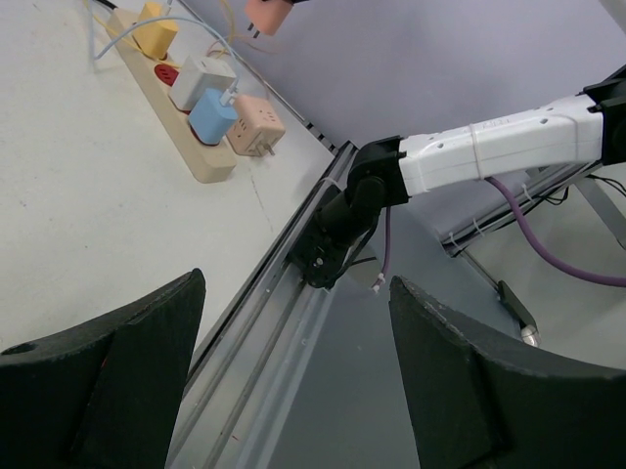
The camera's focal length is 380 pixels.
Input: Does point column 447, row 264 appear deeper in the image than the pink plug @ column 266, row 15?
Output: Yes
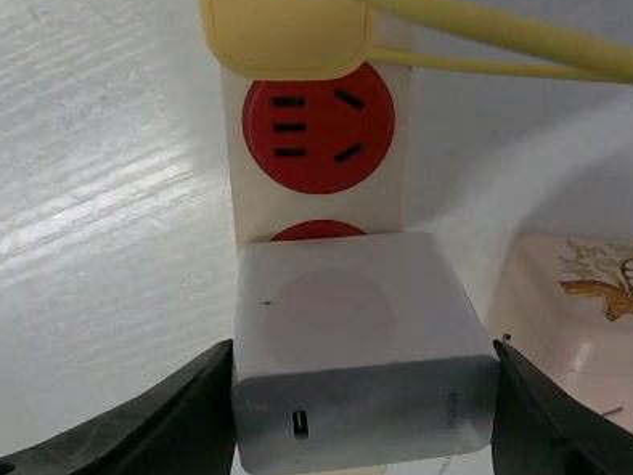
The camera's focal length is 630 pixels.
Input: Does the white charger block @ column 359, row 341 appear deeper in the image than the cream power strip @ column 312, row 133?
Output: No
